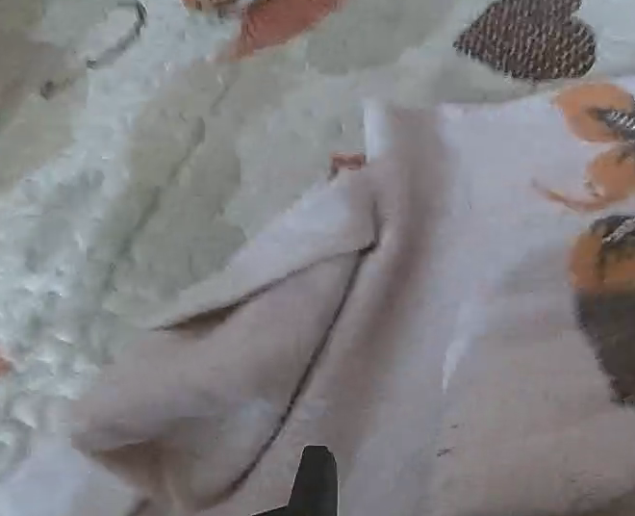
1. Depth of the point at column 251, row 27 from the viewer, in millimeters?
Approx. 360 mm.
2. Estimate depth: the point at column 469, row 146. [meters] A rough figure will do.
Approx. 0.23 m.
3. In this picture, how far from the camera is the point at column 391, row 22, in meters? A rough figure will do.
Approx. 0.30 m.
